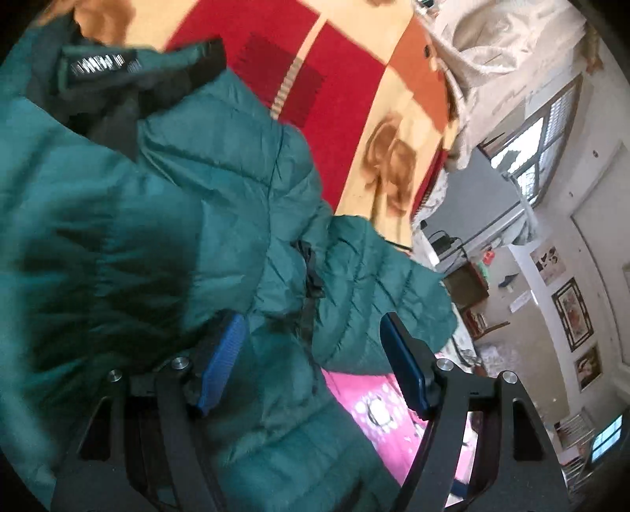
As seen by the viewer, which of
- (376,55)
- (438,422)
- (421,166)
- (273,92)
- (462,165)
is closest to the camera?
(438,422)

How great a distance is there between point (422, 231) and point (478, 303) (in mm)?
3551

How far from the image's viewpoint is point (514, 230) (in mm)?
827

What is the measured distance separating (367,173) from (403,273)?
0.165m

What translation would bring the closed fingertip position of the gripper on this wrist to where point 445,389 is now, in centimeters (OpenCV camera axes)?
(4.1, 0.6, -7.2)

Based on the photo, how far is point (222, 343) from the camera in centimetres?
8.5

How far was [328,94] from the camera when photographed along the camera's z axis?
24.9 centimetres

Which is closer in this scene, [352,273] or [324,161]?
[352,273]

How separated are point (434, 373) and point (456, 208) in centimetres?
109.8

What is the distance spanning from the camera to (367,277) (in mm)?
267

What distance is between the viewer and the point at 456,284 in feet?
11.532

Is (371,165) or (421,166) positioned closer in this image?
(371,165)

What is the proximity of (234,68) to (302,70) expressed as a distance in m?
0.082

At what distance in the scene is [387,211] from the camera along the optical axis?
41.4 cm

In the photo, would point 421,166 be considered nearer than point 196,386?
No

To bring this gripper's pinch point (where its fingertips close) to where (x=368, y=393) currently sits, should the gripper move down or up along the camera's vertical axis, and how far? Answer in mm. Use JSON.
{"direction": "down", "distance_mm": 149}

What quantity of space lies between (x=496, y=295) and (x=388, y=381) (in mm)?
4068

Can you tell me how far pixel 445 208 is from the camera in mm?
961

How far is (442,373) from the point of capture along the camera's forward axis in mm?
65

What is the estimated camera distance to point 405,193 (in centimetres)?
42.4

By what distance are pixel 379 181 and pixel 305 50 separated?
0.245m

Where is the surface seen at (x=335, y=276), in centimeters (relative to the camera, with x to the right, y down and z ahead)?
(2.2, 1.7, 23.0)

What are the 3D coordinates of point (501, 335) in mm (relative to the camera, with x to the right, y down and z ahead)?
(2836, 1168, 2681)

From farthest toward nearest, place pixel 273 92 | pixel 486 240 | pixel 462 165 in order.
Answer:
pixel 486 240, pixel 462 165, pixel 273 92

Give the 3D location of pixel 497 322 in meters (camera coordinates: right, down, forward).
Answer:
(2.897, 1.009, 2.884)

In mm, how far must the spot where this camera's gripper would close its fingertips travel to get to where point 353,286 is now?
123

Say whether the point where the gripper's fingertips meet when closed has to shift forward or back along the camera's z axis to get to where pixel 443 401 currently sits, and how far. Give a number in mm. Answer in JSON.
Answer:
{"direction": "back", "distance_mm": 77}
